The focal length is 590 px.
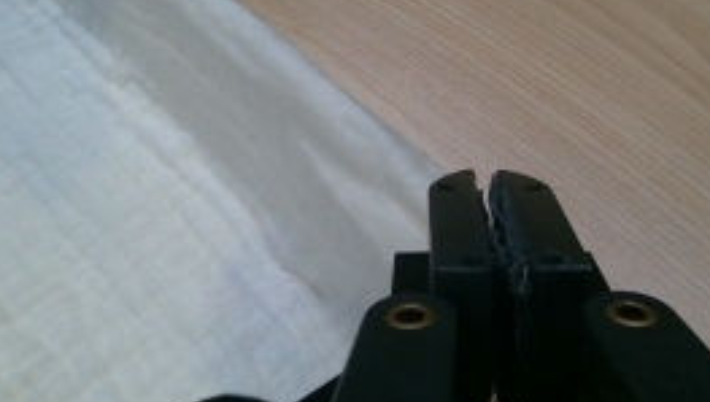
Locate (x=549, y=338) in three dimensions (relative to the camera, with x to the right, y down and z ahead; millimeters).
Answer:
(25, 17, 72)

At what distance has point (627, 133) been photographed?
0.569 ft

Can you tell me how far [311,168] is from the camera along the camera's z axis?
184 mm

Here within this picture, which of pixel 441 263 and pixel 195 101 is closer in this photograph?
pixel 441 263

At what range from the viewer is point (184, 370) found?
0.16m

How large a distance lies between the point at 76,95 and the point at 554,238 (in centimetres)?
18.5

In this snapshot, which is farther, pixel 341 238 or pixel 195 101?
pixel 195 101

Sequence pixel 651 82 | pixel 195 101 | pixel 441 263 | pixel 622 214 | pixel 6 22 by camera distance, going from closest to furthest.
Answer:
pixel 441 263, pixel 622 214, pixel 651 82, pixel 195 101, pixel 6 22

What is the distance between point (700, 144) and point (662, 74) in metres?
0.03

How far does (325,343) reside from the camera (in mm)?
152

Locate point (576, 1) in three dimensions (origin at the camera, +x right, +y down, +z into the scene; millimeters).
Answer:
(82, -74, 206)

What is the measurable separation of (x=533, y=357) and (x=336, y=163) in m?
0.12

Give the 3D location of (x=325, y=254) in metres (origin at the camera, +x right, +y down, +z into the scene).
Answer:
(-0.008, 0.015, 0.167)

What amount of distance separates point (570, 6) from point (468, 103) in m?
0.06

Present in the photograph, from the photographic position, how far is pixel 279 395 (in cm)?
14.3

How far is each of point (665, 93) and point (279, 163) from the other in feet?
0.42

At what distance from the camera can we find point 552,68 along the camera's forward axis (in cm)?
19.1

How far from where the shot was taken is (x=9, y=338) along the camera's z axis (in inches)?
6.61

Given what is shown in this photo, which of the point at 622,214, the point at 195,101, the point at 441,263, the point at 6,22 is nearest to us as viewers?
the point at 441,263

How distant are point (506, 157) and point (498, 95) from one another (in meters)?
0.03

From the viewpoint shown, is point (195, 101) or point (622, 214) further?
point (195, 101)

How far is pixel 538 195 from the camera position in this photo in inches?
3.56

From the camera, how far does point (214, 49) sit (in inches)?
8.54
